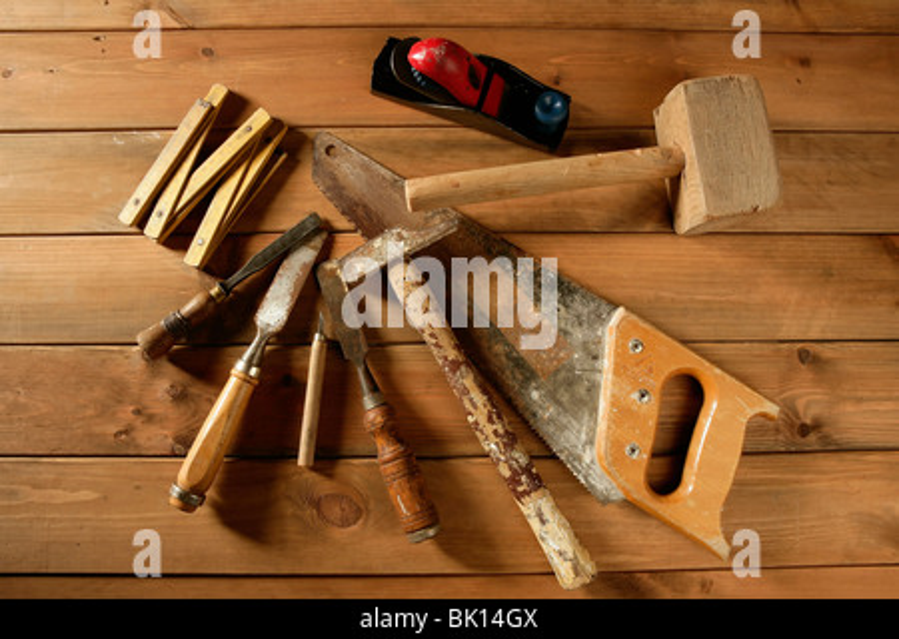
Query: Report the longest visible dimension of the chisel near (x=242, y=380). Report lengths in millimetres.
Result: Looks like 263 millimetres.
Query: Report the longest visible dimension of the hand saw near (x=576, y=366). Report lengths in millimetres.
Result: Looks like 466 millimetres.
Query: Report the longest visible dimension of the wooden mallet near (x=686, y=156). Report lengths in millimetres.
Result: Looks like 302 millimetres.
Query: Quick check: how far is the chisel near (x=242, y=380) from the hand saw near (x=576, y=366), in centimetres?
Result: About 28.8 centimetres apart.
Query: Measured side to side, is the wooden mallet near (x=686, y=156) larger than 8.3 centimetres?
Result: yes
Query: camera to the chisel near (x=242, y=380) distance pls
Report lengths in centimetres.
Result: Looks like 72.5 centimetres.
